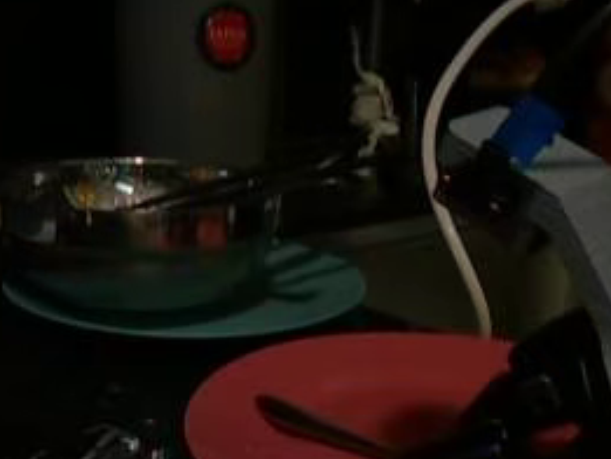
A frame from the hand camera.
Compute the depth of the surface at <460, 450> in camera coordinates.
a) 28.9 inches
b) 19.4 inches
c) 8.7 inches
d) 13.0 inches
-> d
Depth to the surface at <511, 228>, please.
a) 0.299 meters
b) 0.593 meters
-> a
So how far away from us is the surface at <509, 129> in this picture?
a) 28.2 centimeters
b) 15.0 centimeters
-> a
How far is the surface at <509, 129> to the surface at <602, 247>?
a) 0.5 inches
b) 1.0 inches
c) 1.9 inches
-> c
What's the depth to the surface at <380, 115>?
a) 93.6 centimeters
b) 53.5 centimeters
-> a
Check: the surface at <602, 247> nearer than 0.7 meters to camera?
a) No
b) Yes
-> b
